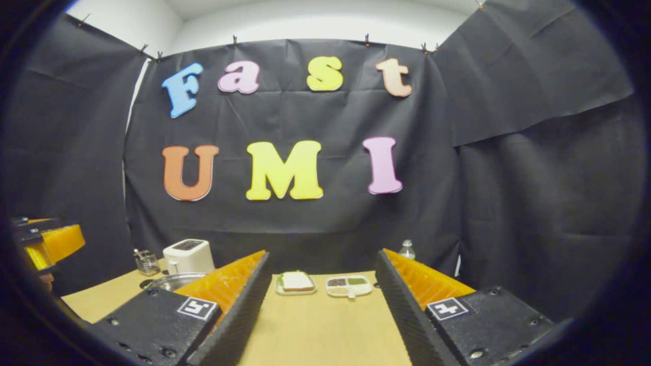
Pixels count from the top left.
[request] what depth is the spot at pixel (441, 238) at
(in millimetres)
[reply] 946 millimetres.
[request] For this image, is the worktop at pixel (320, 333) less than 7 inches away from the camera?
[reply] No.
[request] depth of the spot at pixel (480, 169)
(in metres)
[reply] 0.826 metres.
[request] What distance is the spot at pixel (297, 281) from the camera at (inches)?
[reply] 26.8 inches.
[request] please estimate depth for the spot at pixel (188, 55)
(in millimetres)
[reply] 947 millimetres.
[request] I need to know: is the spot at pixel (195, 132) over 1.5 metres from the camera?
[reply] No.
